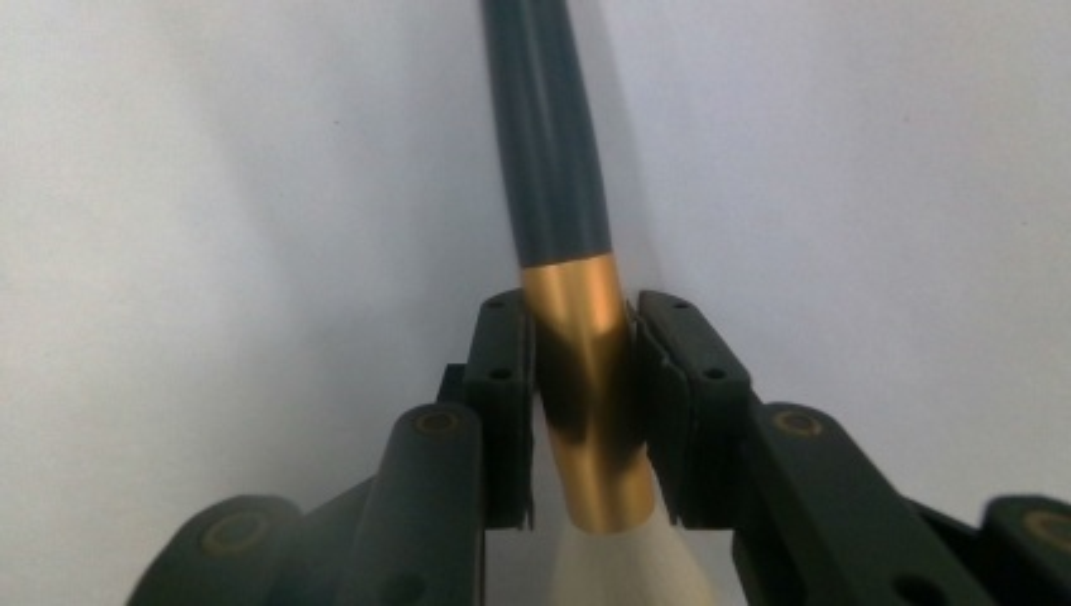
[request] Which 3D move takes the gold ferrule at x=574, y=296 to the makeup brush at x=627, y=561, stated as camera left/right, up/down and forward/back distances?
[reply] 1.4cm to the right; 5.7cm down; 3.3cm forward
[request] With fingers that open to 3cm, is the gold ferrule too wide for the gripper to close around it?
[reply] no
